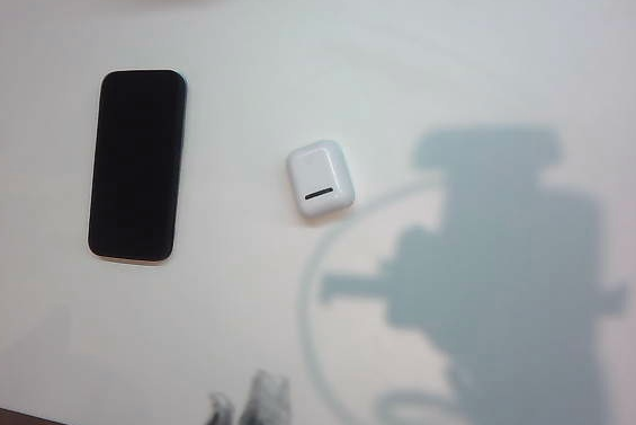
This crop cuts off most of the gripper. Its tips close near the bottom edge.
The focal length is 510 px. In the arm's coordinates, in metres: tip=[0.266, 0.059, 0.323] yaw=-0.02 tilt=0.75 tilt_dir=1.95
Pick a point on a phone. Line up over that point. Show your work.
Phone: at (140, 127)
Where the gripper would land: (413, 321)
Gap right in the picture ≈ -0.228 m
Gap up in the picture ≈ 0.155 m
Picture right, in the arm's axes = (cos(yaw), sin(yaw)) = (cos(-0.02), sin(-0.02)) = (1.000, -0.020)
Picture up, in the arm's axes = (-sin(yaw), cos(yaw)) = (0.020, 1.000)
Move = gap right × picture right + gap up × picture up = -0.228 × (1.000, -0.020) + 0.155 × (0.020, 1.000) = (-0.225, 0.160) m
New position = tip + move = (0.266, 0.059) + (-0.225, 0.160) = (0.041, 0.219) m
Length of the move = √((-0.225)² + 0.160²) = 0.276 m
Lined up before the move (within 0.02 m)? 0.276 ≥ 0.02, so no
